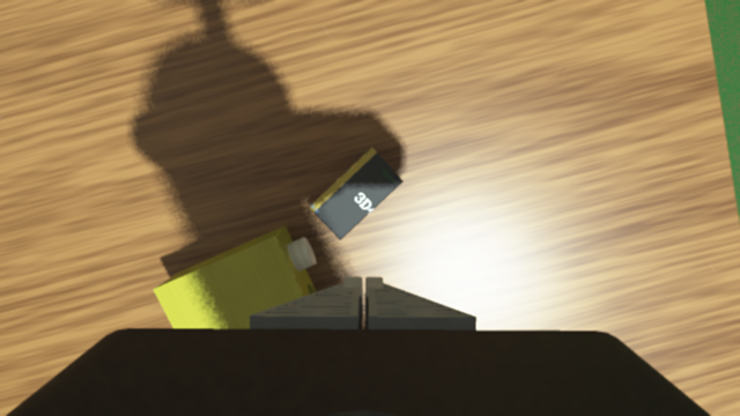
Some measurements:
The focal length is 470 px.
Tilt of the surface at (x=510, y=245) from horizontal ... 0 deg
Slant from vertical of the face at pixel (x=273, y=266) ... 90 deg
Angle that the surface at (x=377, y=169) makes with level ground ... 0 deg
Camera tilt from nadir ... 7 deg
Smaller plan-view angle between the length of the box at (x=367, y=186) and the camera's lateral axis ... 43 deg
